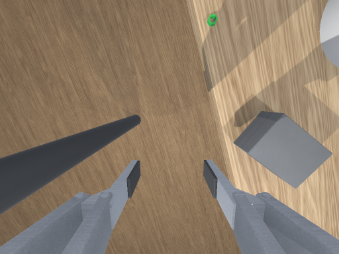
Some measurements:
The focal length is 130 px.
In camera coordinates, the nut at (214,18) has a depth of fifteen centimetres.
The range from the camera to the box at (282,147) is fourteen centimetres.
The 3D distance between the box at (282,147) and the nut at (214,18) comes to sixteen centimetres.
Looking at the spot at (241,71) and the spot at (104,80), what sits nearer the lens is the spot at (241,71).
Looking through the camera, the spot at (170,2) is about ninety-three centimetres away.
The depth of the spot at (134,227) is one hundred thirty centimetres.
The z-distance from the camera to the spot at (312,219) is twenty centimetres.
